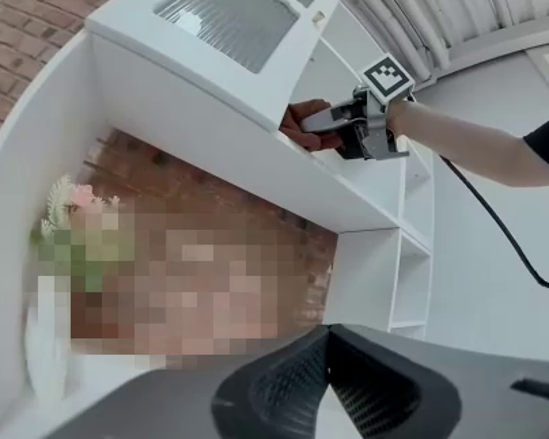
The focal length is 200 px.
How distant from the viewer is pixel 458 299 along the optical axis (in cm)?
68.4

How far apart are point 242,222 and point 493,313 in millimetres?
1112

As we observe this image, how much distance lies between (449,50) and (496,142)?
5.657 feet

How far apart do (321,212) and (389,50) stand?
1.32 m

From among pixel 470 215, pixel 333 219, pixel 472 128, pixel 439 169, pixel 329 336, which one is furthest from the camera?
pixel 439 169

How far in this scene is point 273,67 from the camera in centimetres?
28.2

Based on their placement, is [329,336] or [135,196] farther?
[135,196]

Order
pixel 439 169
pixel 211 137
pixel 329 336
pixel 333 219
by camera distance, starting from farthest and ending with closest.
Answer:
pixel 439 169 → pixel 333 219 → pixel 211 137 → pixel 329 336

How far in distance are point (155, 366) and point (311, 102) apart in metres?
0.60

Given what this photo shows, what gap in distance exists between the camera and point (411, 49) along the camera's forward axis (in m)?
0.88

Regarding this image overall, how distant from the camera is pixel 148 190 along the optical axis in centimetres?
47.4

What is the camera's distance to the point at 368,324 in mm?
450

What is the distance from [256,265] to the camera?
593mm

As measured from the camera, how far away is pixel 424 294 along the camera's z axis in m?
0.56

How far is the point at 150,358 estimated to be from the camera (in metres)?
0.40

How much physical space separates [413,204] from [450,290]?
504mm

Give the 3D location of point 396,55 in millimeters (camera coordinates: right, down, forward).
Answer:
(735, -1114, 984)

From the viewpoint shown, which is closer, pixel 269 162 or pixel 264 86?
pixel 264 86

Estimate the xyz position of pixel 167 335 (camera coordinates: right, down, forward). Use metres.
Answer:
(-0.269, 0.272, 0.452)

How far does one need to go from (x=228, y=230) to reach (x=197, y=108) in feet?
1.12

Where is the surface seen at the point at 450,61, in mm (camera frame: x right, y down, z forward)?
(1196, -1196, 921)

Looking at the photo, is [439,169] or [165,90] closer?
[165,90]

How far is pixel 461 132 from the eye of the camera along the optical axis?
20.9 centimetres
